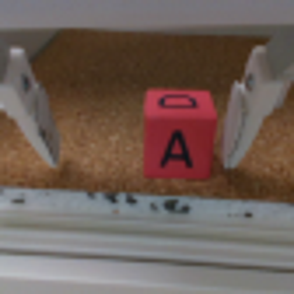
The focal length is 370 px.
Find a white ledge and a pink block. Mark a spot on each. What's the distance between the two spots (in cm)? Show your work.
White ledge: pixel (141, 211), depth ~ 18.9 cm
Pink block: pixel (183, 131), depth ~ 17.8 cm
Gap in the image plane ~ 4.6 cm
Depth gap = 18.9 - 17.8 = 1.1 cm
Total distance = sqrt(gap in the image plane**2 + depth gap**2) = sqrt(4.6**2 + 1.1**2) = 4.7 cm
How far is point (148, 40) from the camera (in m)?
0.417
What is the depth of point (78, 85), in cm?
29.9
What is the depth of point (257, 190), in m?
0.186
